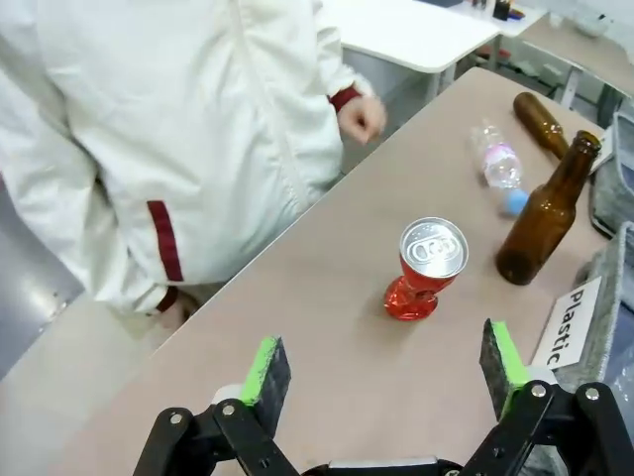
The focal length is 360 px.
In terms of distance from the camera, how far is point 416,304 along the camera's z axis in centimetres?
31.3

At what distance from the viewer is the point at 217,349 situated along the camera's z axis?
13.10 inches

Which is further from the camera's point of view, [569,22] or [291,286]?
[569,22]

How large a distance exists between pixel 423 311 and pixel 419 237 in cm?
10.3

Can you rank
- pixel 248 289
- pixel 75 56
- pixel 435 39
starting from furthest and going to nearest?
pixel 435 39
pixel 248 289
pixel 75 56

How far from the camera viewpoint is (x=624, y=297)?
0.320 meters

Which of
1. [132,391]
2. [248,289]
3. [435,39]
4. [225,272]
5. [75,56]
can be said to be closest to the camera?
[75,56]

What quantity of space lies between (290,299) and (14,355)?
1.537 meters

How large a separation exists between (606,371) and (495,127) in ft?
1.445

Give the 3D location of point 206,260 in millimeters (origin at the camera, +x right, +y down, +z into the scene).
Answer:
(-130, 20, 411)

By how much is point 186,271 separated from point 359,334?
0.706 feet

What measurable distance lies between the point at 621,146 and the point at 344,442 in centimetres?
71.5

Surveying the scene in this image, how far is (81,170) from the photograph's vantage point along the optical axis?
31.1cm

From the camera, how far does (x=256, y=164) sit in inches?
15.74

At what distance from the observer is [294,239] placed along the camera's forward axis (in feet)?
1.360

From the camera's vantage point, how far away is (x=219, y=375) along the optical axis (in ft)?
1.040

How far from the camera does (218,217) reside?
0.388 metres

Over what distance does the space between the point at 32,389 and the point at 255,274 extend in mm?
1378

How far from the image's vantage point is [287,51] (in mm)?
368

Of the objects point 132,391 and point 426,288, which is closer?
point 426,288

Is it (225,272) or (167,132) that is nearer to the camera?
(167,132)

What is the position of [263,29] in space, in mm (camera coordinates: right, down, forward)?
(-58, -231, 339)

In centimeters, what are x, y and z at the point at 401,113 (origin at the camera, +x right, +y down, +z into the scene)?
(54.0, -82.6, 215.1)
